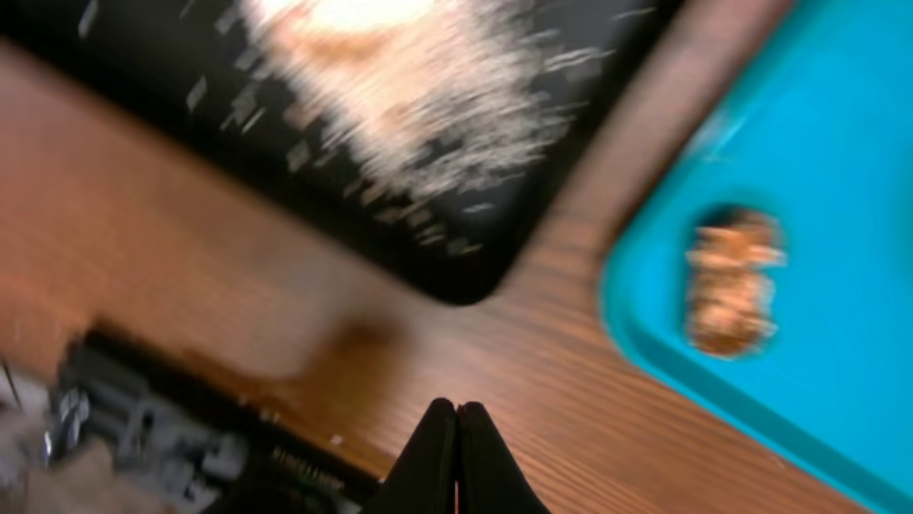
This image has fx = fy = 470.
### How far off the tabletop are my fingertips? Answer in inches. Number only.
5.6

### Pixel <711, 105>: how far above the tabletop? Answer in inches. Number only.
0.0

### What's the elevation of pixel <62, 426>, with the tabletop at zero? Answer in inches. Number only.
0.7

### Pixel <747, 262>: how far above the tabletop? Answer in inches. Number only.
0.7

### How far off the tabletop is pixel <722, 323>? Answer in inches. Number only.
1.0

